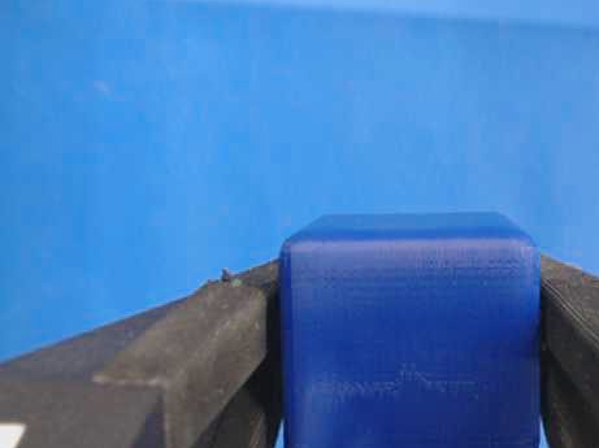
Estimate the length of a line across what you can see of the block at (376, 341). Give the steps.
Physical size ≈ 4.0 cm
Opposite edges: (281, 343), (538, 340)
Size in pixels = √((538 − 281)² + (343 − 340)²) = 257 px
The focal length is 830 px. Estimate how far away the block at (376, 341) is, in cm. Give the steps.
Distance from the camera = focal length × physical size ÷ size in pixels = 830 × 4.0 ÷ 257 = 12.9 cm
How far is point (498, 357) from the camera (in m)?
0.130
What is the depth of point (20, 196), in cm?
34.2
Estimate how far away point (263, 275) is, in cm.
14.4
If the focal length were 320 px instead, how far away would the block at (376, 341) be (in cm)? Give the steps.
Distance from the camera = focal length × physical size ÷ size in pixels = 320 × 4.0 ÷ 257 = 5.0 cm
